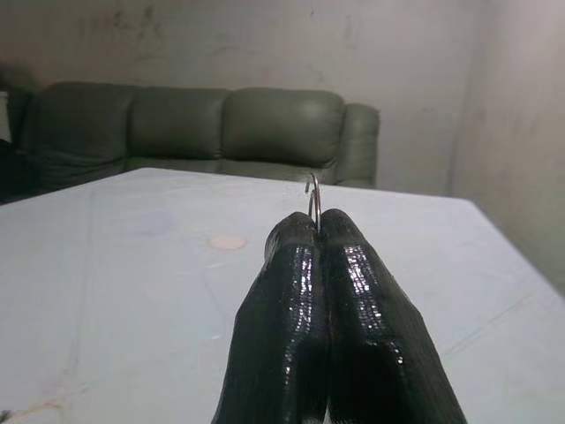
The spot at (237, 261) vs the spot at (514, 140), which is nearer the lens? The spot at (237, 261).
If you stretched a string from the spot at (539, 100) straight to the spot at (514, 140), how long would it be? 13.6 cm.
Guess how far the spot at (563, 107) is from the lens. 80.9 cm.
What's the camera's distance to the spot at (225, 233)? 47.9 cm.
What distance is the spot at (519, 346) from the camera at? 28.1 cm.
